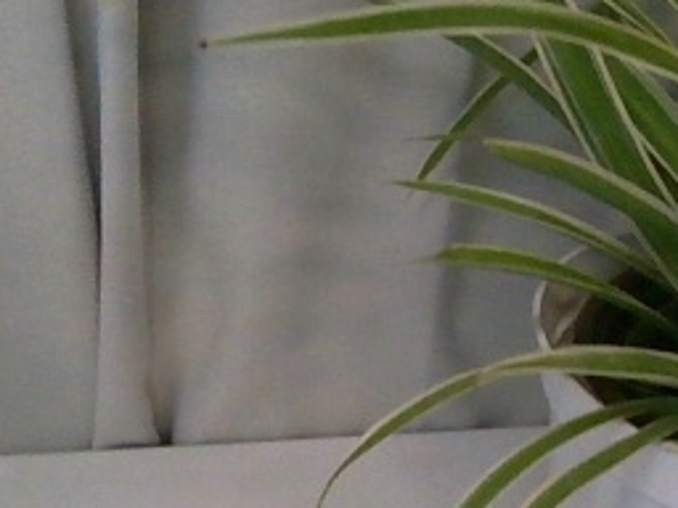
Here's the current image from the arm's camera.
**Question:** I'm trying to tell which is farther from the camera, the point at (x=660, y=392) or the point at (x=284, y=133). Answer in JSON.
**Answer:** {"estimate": "point at (x=284, y=133)"}

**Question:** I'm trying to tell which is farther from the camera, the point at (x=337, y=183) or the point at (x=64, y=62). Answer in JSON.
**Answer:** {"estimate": "point at (x=337, y=183)"}

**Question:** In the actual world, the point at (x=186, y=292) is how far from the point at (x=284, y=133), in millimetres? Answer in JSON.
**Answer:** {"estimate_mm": 83}

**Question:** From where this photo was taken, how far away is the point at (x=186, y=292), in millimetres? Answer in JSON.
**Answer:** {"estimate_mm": 460}

